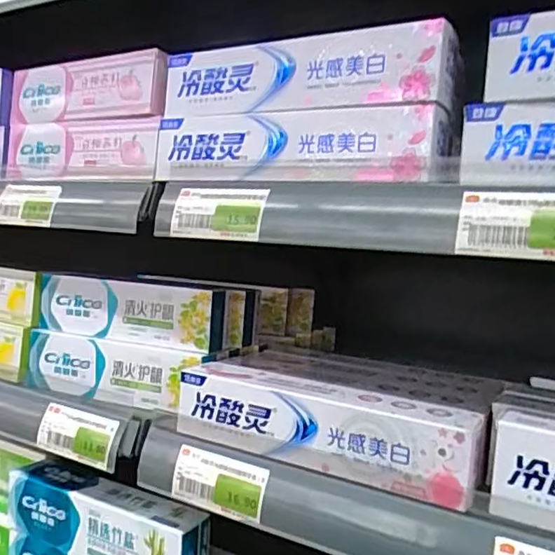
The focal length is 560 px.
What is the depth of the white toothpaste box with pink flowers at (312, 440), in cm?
41.8
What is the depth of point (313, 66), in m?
0.391
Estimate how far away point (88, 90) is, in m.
0.506
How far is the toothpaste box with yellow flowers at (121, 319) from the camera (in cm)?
53.5
